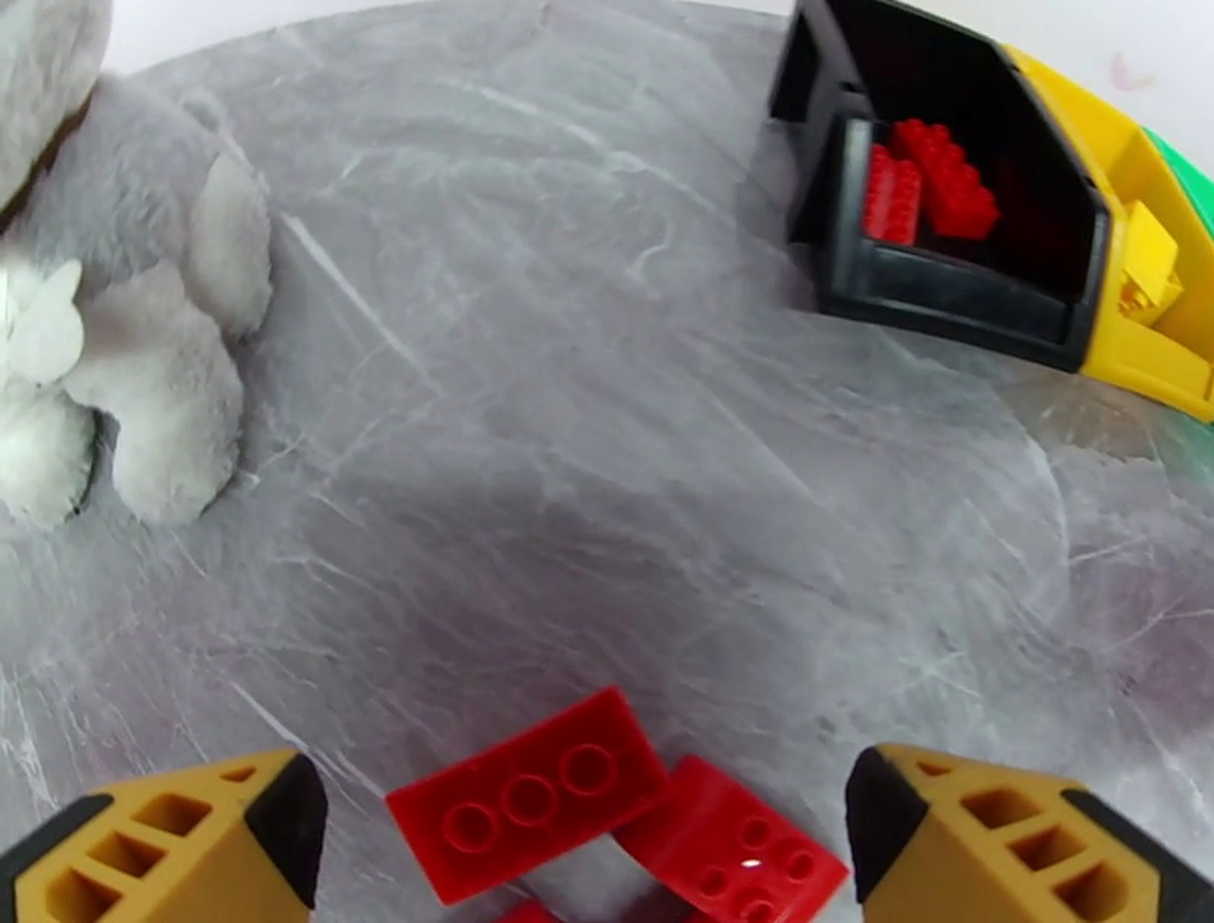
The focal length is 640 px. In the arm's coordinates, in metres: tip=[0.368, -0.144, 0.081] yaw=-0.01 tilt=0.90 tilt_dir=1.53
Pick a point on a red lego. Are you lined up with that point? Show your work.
Red lego: at (575, 776)
Going straight down, the gripper lands at: (590, 774)
Error right in the image ≈ -0.004 m
Error up in the image ≈ 0.000 m
Image right, in the arm's axes = (cos(yaw), sin(yaw)) = (cos(-0.01), sin(-0.01)) = (1.000, -0.010)
Image up, in the arm's axes = (-sin(yaw), cos(yaw)) = (0.010, 1.000)
Move = error right × image right + error up × image up = -0.004 × (1.000, -0.010) + 0.000 × (0.010, 1.000) = (-0.004, 0.000) m
Target = tip + move = (0.368, -0.144) + (-0.004, 0.000) = (0.364, -0.144) m
Length of the move = √((-0.004)² + 0.000²) = 0.004 m
Lined up (within 0.02 m)? 0.004 < 0.02, so yes
